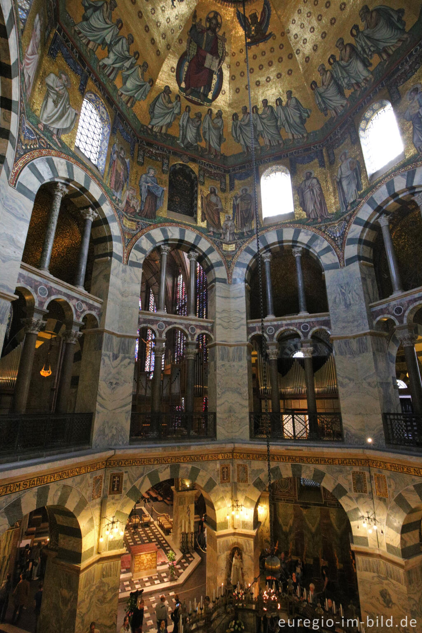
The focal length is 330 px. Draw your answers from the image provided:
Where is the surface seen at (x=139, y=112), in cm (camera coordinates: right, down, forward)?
(-299, -849, 1388)

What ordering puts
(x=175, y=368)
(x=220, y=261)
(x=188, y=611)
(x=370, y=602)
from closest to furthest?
(x=370, y=602) < (x=188, y=611) < (x=220, y=261) < (x=175, y=368)

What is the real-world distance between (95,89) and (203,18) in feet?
19.6

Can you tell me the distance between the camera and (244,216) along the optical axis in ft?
48.7

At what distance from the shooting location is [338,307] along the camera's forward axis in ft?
38.8

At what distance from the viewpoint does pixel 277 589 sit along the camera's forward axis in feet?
36.2

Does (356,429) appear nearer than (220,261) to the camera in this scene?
Yes

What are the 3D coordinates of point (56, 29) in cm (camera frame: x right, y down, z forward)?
(-472, -875, 1017)

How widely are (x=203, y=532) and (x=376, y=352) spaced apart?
46.4ft

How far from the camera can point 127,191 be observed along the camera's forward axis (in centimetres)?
1309

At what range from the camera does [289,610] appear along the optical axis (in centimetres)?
927

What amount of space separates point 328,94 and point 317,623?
17.8 metres

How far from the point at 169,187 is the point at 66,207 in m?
4.41

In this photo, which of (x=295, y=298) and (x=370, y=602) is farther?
(x=295, y=298)

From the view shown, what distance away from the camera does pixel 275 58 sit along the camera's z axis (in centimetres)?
1428

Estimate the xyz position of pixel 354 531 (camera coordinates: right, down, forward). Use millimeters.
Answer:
(4199, 6289, 9773)

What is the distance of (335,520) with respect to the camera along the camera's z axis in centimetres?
1486

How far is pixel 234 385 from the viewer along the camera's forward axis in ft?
41.3

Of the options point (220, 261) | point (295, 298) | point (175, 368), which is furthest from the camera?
point (175, 368)

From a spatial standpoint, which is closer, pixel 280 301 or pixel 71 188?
pixel 71 188

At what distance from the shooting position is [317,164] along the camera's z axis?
556 inches

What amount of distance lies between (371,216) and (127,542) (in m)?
18.9

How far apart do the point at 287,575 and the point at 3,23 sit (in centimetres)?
1872
